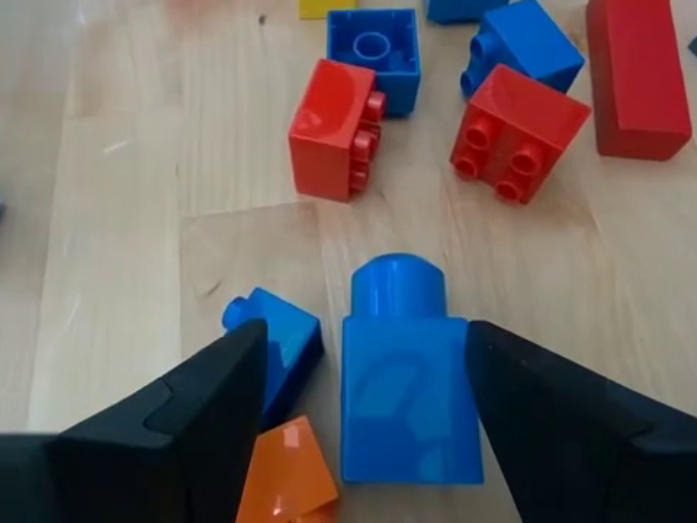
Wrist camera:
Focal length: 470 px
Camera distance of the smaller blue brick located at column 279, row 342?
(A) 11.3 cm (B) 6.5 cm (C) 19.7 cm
A
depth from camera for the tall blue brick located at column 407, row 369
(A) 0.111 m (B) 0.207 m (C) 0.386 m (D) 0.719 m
A
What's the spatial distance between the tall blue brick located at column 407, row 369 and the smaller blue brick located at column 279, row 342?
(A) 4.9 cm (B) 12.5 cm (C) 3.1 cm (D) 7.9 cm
C
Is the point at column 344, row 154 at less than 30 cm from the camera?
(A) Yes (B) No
A
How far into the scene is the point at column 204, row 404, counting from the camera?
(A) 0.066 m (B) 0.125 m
A
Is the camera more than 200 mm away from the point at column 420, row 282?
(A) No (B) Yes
A
